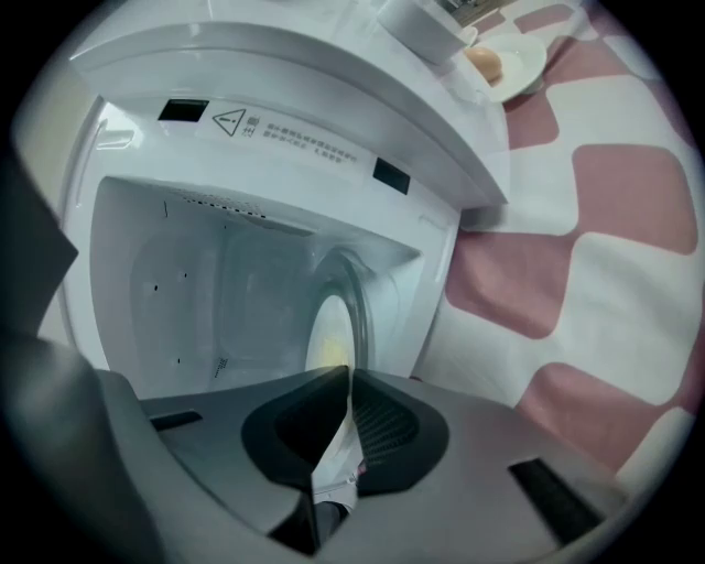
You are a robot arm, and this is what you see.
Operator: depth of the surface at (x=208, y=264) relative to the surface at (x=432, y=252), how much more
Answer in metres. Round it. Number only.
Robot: 0.11
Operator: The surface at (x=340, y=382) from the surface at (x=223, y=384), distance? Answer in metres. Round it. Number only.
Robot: 0.29
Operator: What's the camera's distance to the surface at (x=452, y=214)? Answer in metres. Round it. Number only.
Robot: 0.10
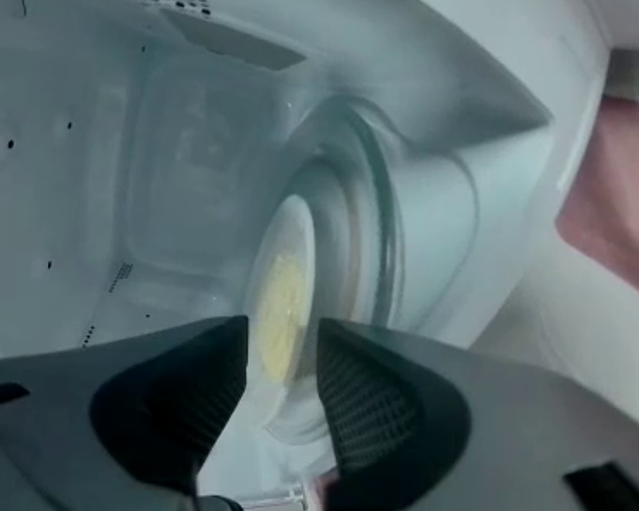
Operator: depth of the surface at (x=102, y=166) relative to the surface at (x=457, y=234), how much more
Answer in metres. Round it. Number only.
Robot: 0.10
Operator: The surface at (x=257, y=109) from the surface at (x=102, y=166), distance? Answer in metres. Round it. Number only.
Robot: 0.17
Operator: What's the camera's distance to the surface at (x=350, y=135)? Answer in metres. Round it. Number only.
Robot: 0.14
